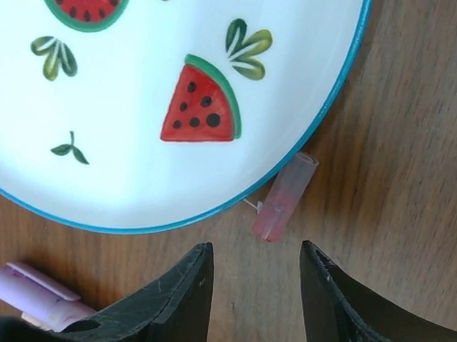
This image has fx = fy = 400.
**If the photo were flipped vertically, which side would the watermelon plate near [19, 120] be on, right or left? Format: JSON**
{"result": "left"}

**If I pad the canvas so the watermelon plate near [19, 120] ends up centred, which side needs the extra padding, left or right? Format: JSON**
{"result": "left"}

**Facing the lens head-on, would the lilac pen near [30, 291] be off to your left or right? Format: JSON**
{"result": "right"}

